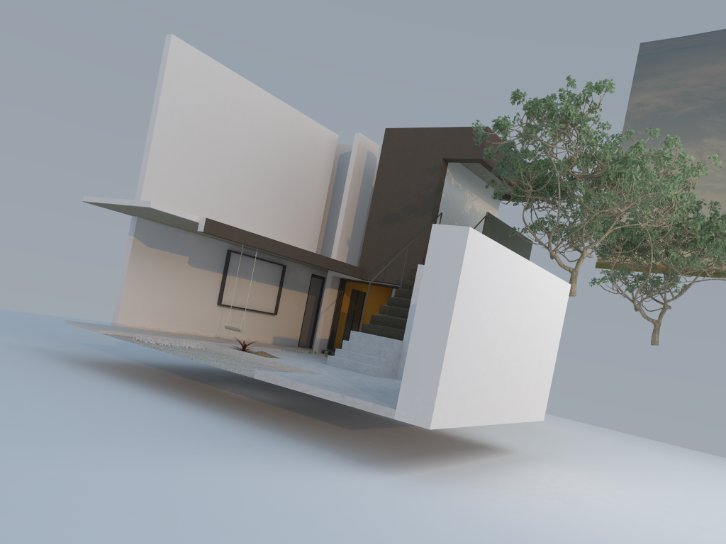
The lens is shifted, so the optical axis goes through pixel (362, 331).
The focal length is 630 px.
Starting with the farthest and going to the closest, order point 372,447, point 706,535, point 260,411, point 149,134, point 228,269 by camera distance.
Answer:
point 228,269 → point 149,134 → point 260,411 → point 372,447 → point 706,535

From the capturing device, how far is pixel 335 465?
7.28 m

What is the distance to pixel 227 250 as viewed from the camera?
14267mm

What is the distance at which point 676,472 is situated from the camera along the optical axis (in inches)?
475

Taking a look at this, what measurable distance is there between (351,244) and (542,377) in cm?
790

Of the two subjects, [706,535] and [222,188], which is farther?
[222,188]

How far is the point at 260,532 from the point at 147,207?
727 centimetres

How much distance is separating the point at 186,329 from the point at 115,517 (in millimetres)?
9566

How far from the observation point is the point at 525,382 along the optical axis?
9530 mm

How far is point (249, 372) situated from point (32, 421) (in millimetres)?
3268

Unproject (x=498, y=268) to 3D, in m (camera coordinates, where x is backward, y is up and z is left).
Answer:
(-7.97, 0.79, -1.72)

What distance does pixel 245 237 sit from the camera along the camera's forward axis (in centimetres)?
1200

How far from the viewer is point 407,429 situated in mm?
10955

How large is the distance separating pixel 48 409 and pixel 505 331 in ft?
19.1

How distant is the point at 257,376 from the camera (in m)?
8.69

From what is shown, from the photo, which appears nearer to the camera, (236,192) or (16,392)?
(16,392)

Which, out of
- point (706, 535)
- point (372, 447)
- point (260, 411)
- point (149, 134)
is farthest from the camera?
point (149, 134)

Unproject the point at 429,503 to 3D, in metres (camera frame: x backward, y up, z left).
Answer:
(-6.42, -1.77, -0.68)

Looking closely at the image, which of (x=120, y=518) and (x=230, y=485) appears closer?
(x=120, y=518)

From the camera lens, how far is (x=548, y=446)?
12.3 meters

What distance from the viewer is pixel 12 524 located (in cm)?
401

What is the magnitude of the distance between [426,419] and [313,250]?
1028 cm

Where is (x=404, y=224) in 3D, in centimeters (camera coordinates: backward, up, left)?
(-1485, 252, -98)
